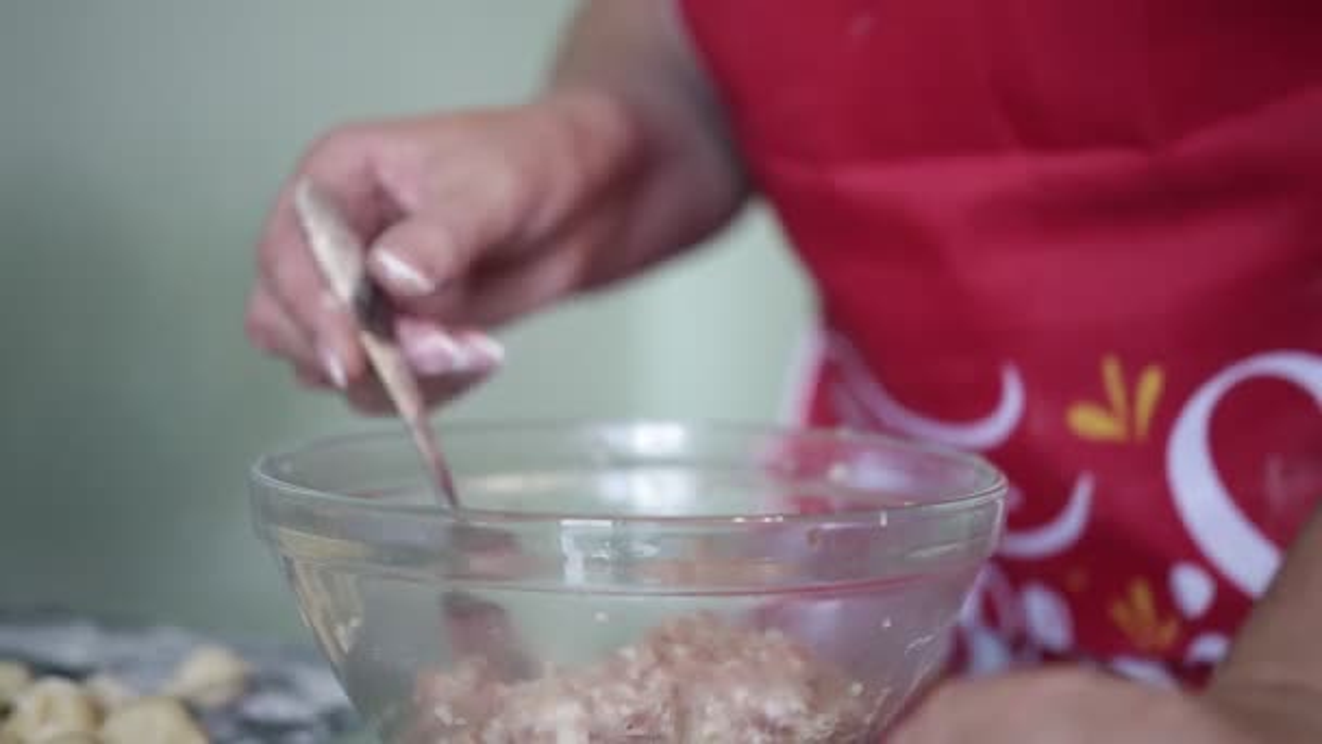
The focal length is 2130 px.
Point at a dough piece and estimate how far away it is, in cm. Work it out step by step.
Location: (209, 677)
Endpoints: (166, 686), (248, 671)
Apparent span = √((248 - 166)² + (686 - 671)²) = 83 px
Physical span ≈ 2.8 cm
Distance from the camera = focal length × physical span / apparent span = 2130 × 2.8 / 83 = 71.9 cm
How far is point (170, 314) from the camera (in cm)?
101.7
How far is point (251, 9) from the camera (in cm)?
103.5
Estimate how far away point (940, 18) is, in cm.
79.2
